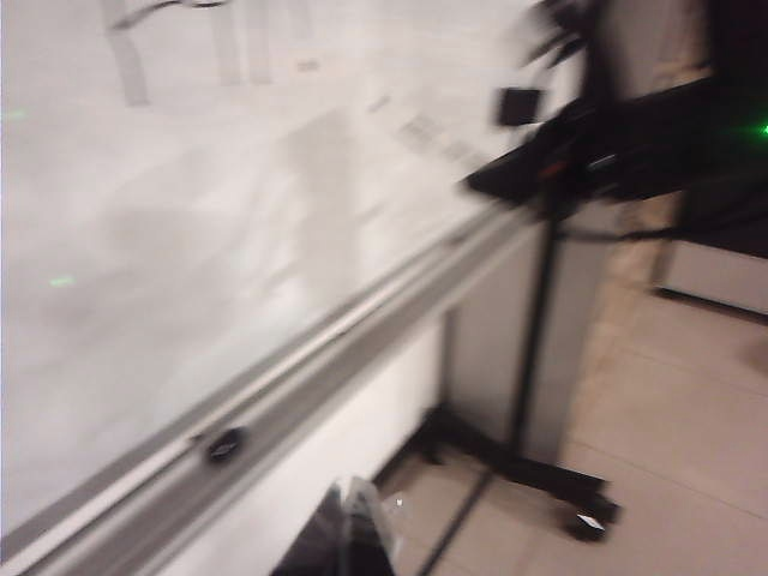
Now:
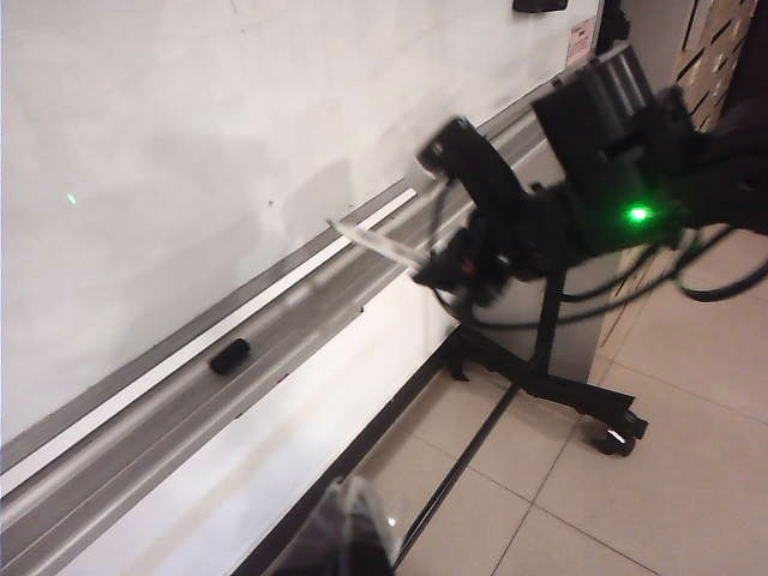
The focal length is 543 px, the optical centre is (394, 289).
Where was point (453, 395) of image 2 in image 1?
[427, 480]
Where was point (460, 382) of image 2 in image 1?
[434, 466]
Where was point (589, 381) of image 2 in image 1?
[560, 464]
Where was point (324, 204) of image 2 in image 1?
[318, 296]
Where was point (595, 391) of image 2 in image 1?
[567, 475]
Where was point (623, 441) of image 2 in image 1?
[595, 526]
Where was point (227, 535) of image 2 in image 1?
out of view
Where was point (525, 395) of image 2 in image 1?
[499, 479]
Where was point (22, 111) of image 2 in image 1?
[60, 218]
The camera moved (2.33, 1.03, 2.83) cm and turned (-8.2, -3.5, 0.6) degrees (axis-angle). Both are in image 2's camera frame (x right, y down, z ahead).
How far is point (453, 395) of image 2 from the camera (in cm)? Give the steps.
Match in image 1: (427, 480)
Lens distortion: small
Corrected for the turn = (427, 480) rotated by (8.2, 3.5, -0.6) degrees = (460, 397)
Disparity in x = 460 − 453 = 7 px, too small to triangulate
Depth by eye ≈ 166.2 cm
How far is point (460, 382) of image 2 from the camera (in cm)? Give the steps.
Match in image 1: (434, 466)
Lens distortion: small
Corrected for the turn = (434, 466) rotated by (8.2, 3.5, -0.6) degrees = (467, 384)
Disparity in x = 467 − 460 = 7 px, too small to triangulate
Depth by eye ≈ 169.9 cm
